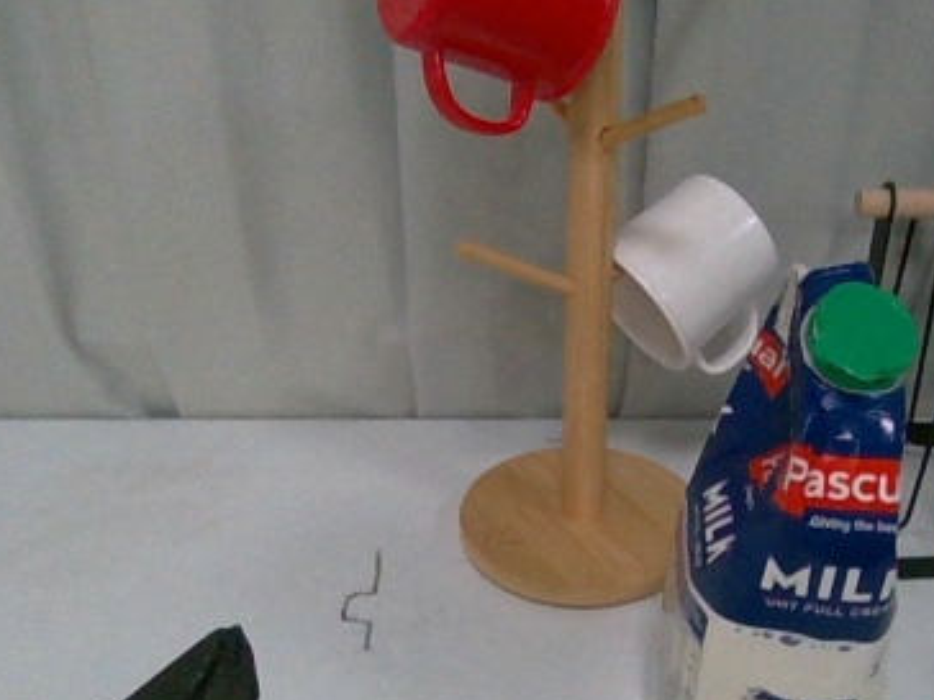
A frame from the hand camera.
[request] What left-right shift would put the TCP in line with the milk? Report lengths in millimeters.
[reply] right: 59mm
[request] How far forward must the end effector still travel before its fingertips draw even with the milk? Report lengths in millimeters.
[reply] ~161mm
